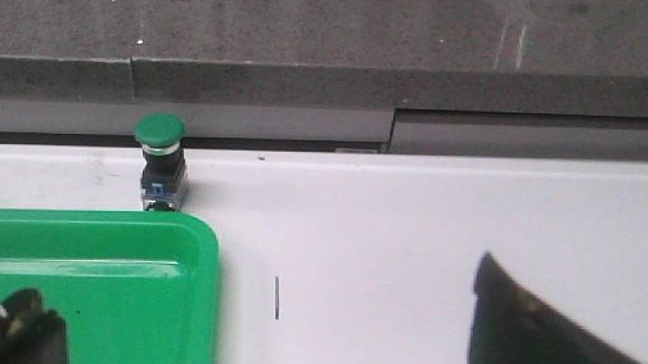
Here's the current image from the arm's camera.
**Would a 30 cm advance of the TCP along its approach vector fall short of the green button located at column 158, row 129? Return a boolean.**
true

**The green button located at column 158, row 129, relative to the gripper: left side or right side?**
Left, that's it.

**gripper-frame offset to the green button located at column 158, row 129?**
The gripper should go 7.5 cm to the left, 7.8 cm down and 35.8 cm forward.

